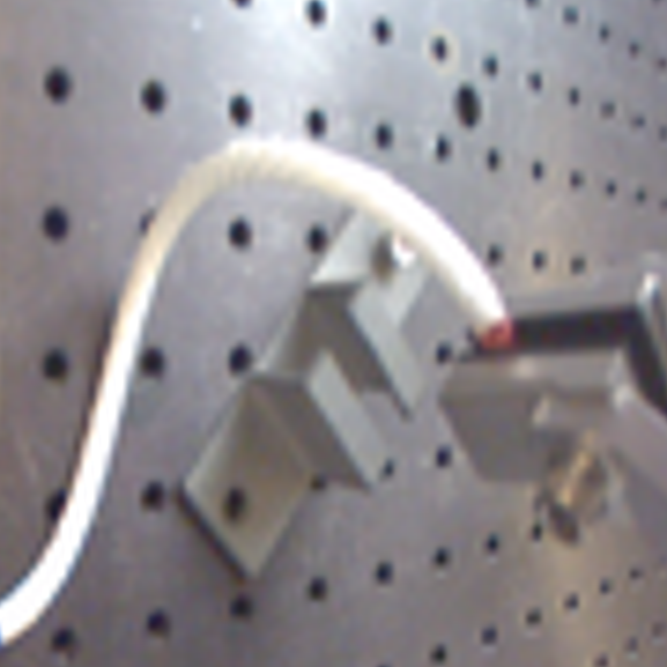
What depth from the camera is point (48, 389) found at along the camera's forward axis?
0.548ft

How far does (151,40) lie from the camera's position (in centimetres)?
18.2

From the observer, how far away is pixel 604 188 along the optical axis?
11.73 inches

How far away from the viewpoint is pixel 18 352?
16.3 centimetres

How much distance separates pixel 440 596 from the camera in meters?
0.243

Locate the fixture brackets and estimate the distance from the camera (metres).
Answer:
(329, 389), 0.180 metres

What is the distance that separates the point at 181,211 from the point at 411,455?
0.352 feet

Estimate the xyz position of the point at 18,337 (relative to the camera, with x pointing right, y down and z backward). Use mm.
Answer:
(-69, 0, -163)

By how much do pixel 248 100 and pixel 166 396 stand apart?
0.062 meters

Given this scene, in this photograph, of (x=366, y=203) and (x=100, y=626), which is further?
(x=100, y=626)

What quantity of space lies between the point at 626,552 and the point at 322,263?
183 millimetres

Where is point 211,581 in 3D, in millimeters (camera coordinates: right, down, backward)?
(-31, 47, -192)

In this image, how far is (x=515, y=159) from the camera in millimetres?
263

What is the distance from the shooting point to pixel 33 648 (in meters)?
0.164

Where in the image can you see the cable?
(137, 285)

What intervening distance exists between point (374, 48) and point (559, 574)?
0.161 meters

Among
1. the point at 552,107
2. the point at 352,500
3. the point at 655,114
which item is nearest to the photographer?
the point at 352,500

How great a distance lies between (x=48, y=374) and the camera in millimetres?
182
